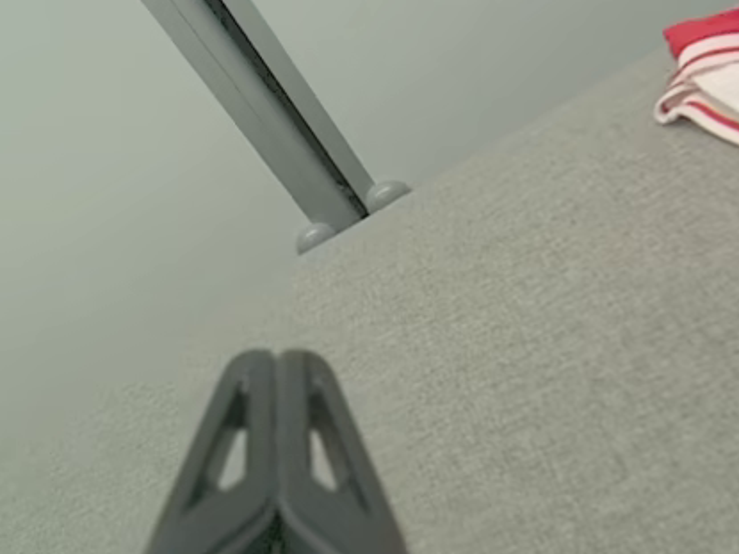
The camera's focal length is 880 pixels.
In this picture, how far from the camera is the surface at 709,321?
About 25.4 cm from the camera.

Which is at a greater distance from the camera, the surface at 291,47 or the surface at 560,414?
The surface at 291,47 is farther.

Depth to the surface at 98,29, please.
65.4 cm, roughly.

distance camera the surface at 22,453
43.7 cm from the camera.

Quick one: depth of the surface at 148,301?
78.0 cm, roughly.

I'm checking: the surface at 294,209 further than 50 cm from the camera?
yes

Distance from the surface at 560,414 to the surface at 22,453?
Straight line: 30.2 cm.

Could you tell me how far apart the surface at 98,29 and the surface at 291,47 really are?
I get 14.5 cm.

